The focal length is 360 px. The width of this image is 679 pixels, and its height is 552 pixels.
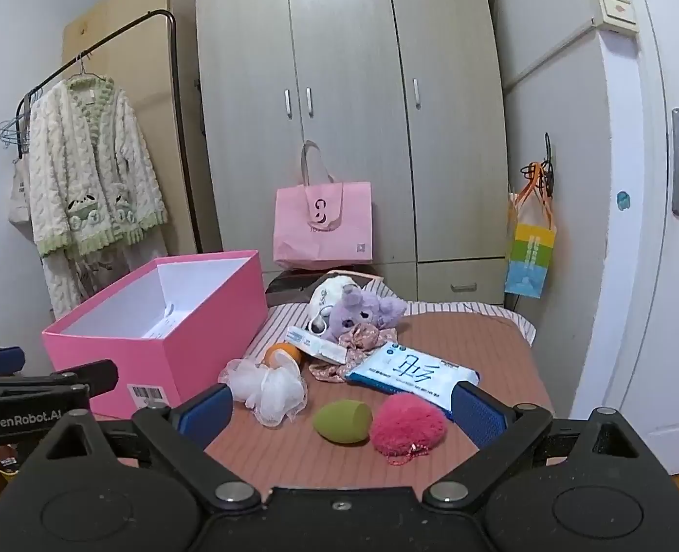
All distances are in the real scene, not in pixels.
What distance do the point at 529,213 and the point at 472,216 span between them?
0.38 meters

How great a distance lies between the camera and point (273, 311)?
591 millimetres

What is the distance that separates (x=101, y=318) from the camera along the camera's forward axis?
43.1 centimetres

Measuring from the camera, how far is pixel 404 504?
52 mm

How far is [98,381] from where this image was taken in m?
0.16

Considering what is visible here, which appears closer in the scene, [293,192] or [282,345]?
[282,345]

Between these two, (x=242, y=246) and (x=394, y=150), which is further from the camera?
(x=242, y=246)

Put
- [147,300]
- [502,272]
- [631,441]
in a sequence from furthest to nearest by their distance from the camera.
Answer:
[502,272] > [147,300] > [631,441]

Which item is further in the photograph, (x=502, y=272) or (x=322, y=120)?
(x=502, y=272)

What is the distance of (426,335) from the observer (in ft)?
1.56

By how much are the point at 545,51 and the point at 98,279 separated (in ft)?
6.31

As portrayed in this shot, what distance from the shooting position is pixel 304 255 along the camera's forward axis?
1.11 metres

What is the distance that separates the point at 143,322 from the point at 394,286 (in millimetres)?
920

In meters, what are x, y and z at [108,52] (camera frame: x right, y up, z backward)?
(-1.016, 1.021, -1.139)

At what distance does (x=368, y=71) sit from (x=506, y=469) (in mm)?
1224

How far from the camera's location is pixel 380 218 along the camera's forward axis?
1213 mm

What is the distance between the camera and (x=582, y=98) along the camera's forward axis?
569 mm

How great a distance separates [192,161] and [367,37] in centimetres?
82.2

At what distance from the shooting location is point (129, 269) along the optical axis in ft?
4.29

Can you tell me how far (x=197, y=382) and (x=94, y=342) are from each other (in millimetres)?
118

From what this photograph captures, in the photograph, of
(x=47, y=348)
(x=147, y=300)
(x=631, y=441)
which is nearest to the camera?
(x=631, y=441)

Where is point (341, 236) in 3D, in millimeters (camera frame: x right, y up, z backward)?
(6, 120, -1099)

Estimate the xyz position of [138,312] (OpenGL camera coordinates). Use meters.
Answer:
(-0.323, -0.054, -0.518)
